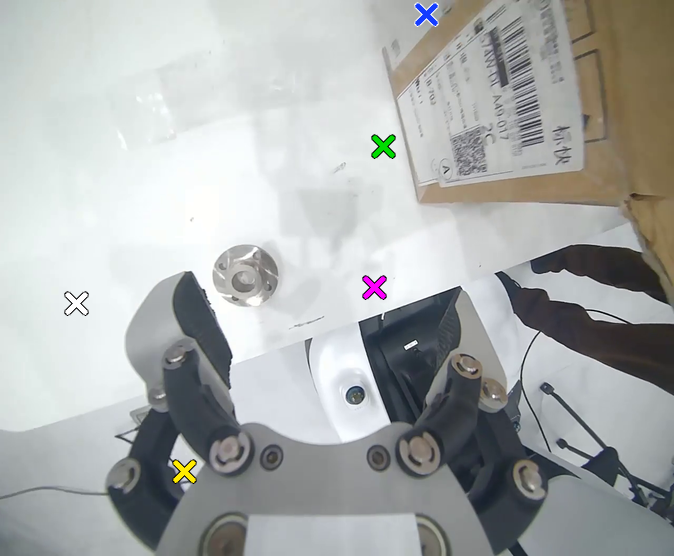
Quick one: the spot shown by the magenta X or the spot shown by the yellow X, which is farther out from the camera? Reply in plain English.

That would be the spot shown by the yellow X.

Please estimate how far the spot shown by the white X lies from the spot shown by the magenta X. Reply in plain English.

27.1 centimeters or so.

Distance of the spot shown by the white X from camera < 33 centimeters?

Yep

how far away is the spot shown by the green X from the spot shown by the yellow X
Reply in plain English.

I get 132.8 centimeters.

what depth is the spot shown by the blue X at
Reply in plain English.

Maybe 19.5 centimeters.

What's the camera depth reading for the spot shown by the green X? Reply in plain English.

The camera is 22.1 centimeters from the spot shown by the green X.

